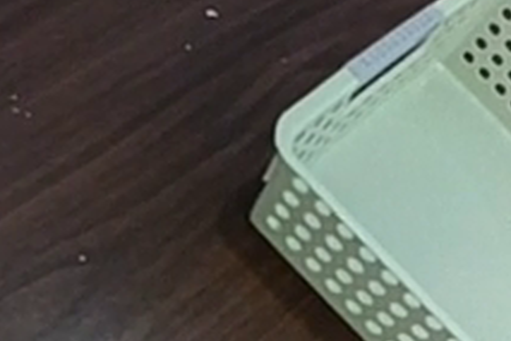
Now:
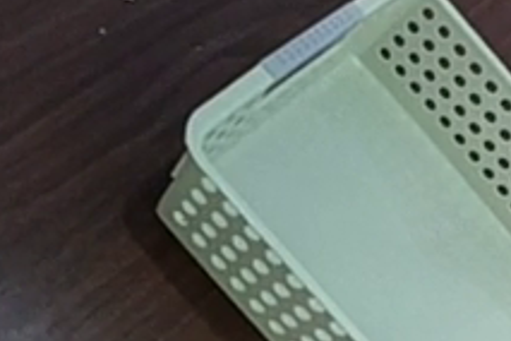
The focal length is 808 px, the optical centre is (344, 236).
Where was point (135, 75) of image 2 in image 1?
[223, 88]
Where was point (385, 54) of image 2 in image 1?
[468, 57]
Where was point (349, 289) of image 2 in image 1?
[444, 287]
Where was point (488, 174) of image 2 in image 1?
out of view
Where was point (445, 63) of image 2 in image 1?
out of view
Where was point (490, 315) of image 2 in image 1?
out of view
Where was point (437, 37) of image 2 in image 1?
out of view
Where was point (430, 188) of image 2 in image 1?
out of view
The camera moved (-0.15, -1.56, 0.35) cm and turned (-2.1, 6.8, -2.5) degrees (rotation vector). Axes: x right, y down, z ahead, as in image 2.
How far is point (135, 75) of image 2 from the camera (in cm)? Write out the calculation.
Match in image 1: (223, 88)
Lens distortion: too large to triangulate
Depth by eye ≈ 44.7 cm
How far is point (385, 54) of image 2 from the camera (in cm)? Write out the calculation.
Match in image 1: (468, 57)
Lens distortion: small
Without the rotation = (468, 57) rotated by (2.1, -6.8, 2.5) degrees = (380, 31)
Parallax in y = 31 - 54 = -23 px
Pixels from centre = 31 - 236 = -205 px
Depth = (focal length × move down - pixels from centre × move ahead) / parallax = (808 × (-1.56) - (-205) × 0.35) / (-23) = (-1260.48 - (-71.75)) / (-23) = -1188.73 / (-23) = 51.7 cm
